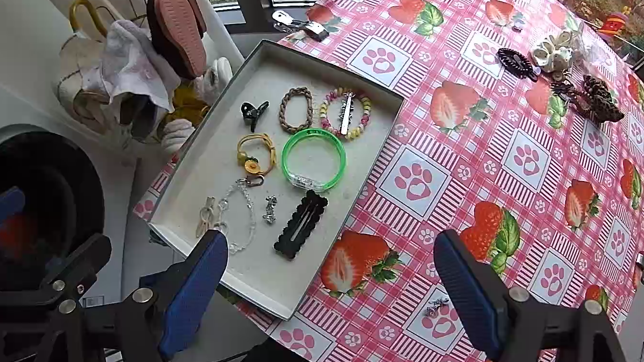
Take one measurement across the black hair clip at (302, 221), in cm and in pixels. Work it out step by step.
True size ≈ 8.3 cm
Opposite edges: (282, 255), (319, 195)
Size in the image = √((319 − 282)² + (255 − 195)²) = 70 px
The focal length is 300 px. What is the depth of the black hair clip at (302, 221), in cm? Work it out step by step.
Depth = focal length × true size / size in the image = 300 × 8.3 / 70 = 35.6 cm
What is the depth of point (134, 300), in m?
0.069
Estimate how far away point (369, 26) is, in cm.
42.6
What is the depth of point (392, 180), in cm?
35.4
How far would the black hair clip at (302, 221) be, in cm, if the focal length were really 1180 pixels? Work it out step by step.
Depth = focal length × true size / size in the image = 1180 × 8.3 / 70 = 139.9 cm
